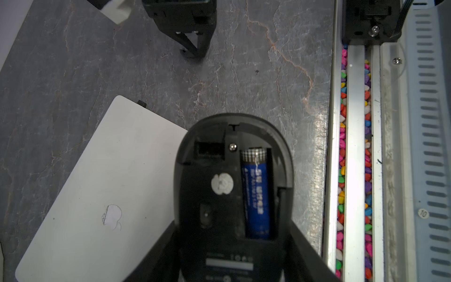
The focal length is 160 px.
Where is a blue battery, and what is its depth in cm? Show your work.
Position in the image: (254, 171)
Opposite edges: (253, 148), (258, 238)
Apparent span = √((258 - 253)² + (238 - 148)²) = 90 px
True span ≈ 3.7 cm
Depth = focal length · true span / apparent span = 160 · 3.7 / 90 = 6.6 cm
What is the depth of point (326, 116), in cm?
21.6
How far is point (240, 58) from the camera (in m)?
0.259
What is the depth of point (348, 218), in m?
0.190
